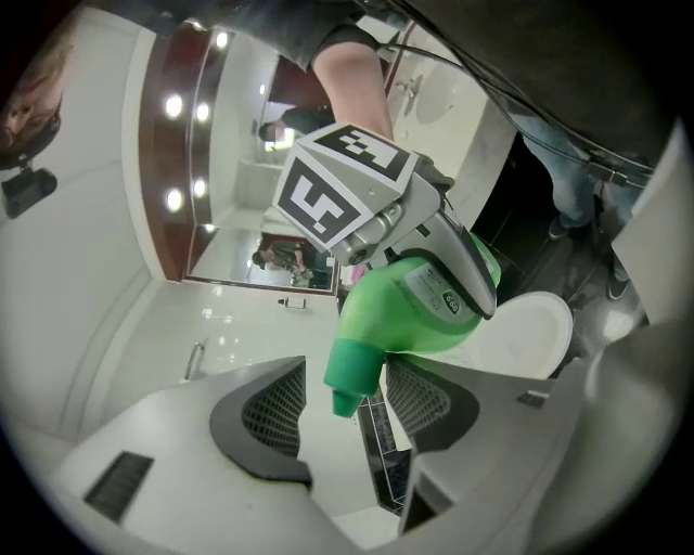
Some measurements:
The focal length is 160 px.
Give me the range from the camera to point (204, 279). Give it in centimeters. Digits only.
89.9

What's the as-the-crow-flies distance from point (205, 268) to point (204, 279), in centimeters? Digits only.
8.7

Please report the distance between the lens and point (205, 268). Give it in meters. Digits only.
0.935

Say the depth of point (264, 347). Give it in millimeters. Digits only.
735

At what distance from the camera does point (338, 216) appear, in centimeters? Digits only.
11.7

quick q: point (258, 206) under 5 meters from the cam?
Yes.

